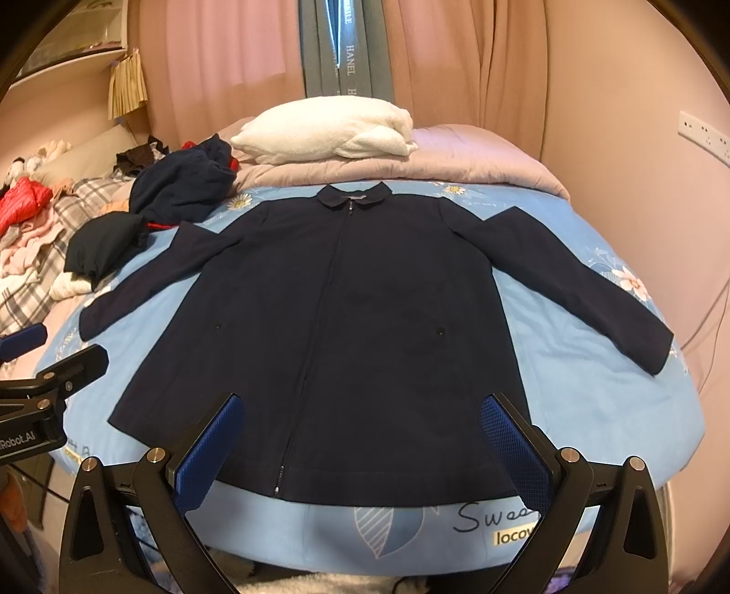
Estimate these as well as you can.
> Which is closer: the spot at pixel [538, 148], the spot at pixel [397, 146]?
the spot at pixel [397, 146]
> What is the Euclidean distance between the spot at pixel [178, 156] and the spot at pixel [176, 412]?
710mm
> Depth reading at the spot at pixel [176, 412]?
255mm
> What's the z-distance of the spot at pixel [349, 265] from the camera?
411mm
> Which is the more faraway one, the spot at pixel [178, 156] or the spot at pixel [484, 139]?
the spot at pixel [484, 139]
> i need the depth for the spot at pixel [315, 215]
554mm
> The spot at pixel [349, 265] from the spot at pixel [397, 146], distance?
488mm
